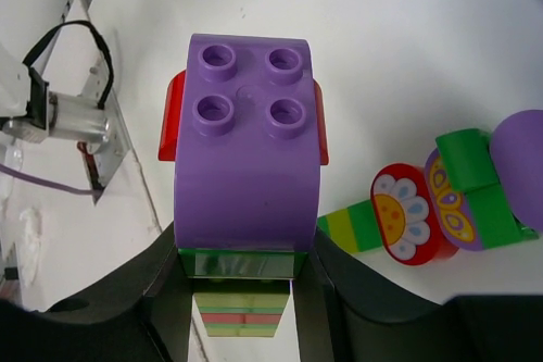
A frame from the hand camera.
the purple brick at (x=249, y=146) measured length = 5.3 centimetres
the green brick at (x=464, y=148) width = 2.4 centimetres
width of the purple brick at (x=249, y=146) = 3.1 centimetres
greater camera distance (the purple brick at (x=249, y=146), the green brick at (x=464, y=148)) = the green brick
